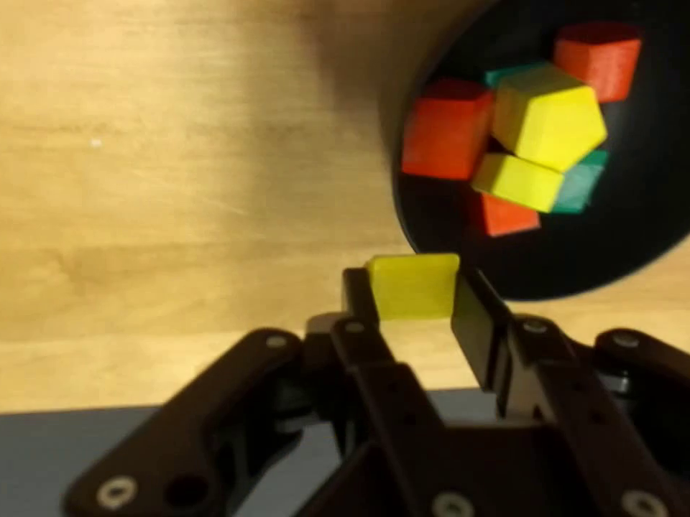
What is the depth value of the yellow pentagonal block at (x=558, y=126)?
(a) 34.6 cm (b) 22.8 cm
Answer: (b) 22.8 cm
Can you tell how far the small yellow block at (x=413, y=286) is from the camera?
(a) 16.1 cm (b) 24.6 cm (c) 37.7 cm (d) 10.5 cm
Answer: (a) 16.1 cm
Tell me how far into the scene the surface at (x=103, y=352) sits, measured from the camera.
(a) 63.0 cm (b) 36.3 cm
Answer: (b) 36.3 cm
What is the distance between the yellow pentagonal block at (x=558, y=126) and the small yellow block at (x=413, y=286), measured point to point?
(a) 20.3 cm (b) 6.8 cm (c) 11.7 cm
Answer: (c) 11.7 cm
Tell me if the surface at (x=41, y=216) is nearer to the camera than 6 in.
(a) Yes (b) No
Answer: (b) No
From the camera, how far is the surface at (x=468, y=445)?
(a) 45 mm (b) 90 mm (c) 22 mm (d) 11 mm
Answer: (b) 90 mm
